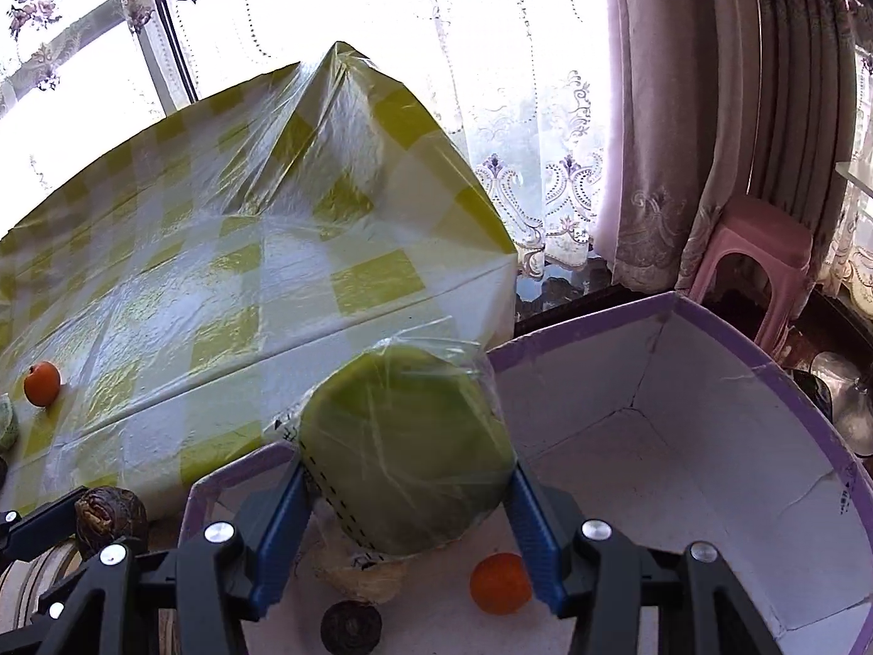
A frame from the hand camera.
<question>Real dimensions only: which is smaller, the plastic-wrapped green fruit at (411,444) or the dark fruit at (352,630)?</question>
<answer>dark fruit</answer>
<question>Toward the pale wrapped fruit at (358,576), does the plastic-wrapped green fruit at (411,444) need to move up or down in the image?</question>
<answer>down</answer>
<question>The box at (694,501) is fixed in place; which horizontal direction should the pale wrapped fruit at (358,576) be shifted to reach it?</question>
<answer>right</answer>
